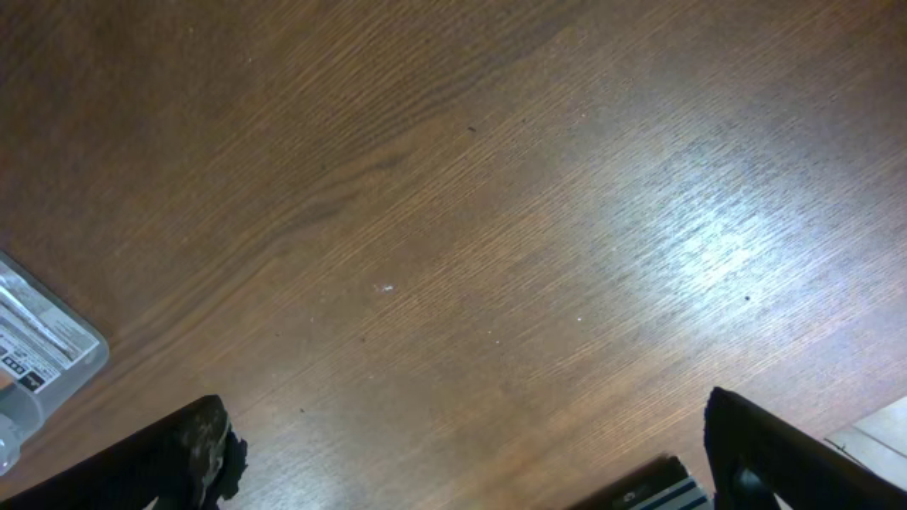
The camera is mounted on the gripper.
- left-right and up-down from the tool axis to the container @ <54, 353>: 24cm left, then 10cm down
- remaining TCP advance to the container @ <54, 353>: 15cm
